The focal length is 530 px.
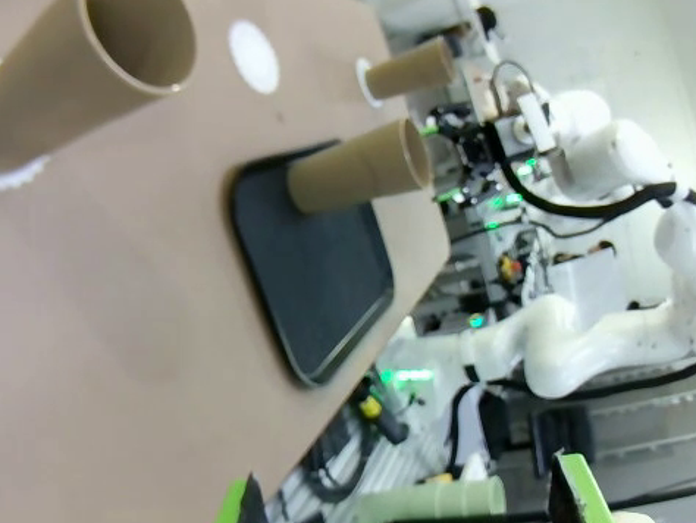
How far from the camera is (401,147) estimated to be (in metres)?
0.556

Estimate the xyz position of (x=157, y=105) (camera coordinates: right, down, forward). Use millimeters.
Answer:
(-176, -145, 459)

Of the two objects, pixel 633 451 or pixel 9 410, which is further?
pixel 633 451

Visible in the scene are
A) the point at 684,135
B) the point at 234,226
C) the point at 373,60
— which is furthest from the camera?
the point at 684,135

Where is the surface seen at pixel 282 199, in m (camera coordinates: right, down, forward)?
(-0.076, -0.073, 0.617)

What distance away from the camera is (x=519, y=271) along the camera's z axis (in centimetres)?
240.8

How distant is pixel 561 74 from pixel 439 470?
407.3 centimetres

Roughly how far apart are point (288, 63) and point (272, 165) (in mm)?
189

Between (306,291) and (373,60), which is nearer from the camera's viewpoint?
(306,291)

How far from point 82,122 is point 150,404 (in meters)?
0.224

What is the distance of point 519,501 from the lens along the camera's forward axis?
128.23 inches

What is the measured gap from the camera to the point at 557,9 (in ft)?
13.585

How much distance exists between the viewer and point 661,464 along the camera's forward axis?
3.164 meters

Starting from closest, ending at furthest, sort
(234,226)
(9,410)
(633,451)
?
(9,410)
(234,226)
(633,451)

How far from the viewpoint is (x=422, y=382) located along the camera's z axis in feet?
3.447

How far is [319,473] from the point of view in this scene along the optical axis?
2.605ft

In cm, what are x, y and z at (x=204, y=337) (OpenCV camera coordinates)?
(-12.6, 6.6, 45.6)

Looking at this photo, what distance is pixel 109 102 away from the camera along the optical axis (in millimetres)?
243

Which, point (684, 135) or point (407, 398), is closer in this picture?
point (407, 398)

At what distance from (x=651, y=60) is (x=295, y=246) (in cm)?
470.7

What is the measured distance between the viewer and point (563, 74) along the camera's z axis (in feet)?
13.982

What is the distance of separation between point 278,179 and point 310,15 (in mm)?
355

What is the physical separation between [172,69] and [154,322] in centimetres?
21.6
